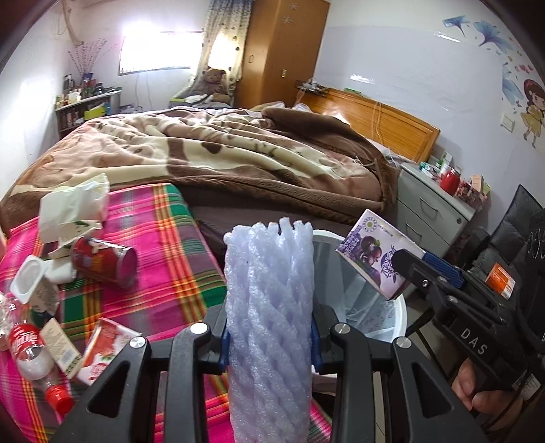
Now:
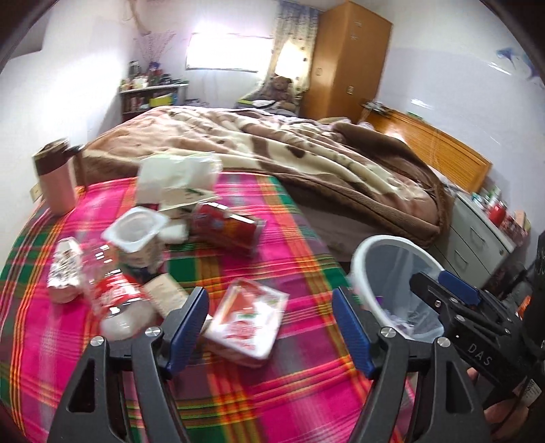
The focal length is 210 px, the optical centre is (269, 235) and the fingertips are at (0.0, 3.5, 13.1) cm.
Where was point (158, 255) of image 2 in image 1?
[54, 297]
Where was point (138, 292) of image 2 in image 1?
[32, 340]
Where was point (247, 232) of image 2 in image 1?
[111, 265]
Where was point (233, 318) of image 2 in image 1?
[96, 360]
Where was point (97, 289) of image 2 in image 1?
[10, 340]
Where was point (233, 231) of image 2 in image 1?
[100, 266]
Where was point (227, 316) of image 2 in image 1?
[90, 358]
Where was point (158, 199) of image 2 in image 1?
[57, 236]
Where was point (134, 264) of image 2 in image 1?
[36, 310]
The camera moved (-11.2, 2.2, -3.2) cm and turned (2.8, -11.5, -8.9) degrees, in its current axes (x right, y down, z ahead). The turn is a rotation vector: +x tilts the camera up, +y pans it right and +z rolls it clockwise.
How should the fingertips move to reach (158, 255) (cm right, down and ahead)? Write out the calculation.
Match in image 1: (54, 297)
Lens distortion: too large to triangulate
Depth by eye: about 22.7 cm
Right of the camera: about -13.3 cm
Down from the camera: about 2.4 cm
Offset = (right, down, depth) - fingertips = (-13.3, 2.4, 22.7) - (0.0, 3.5, 13.1) = (-13.3, -1.1, 9.6) cm
Between the fingers? no
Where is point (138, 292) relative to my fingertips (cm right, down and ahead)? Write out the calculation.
Match in image 1: (32, 340)
Lens distortion: too large to triangulate
Depth by eye: about 15.1 cm
Right of the camera: about -11.3 cm
Down from the camera: about 5.0 cm
Offset = (right, down, depth) - fingertips = (-11.3, 5.0, 15.1) - (0.0, 3.5, 13.1) = (-11.3, 1.5, 2.0) cm
Between the fingers? no
